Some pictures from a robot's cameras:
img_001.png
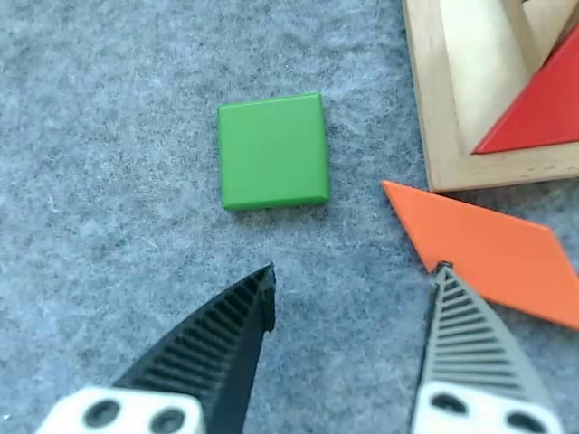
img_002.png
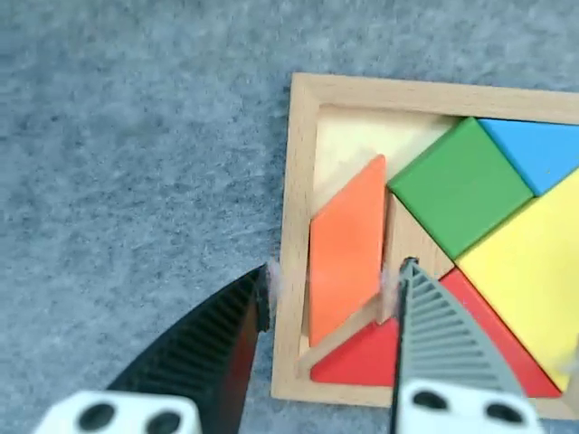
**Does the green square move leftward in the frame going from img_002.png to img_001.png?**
yes

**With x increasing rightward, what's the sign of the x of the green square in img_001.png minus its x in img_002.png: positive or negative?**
negative

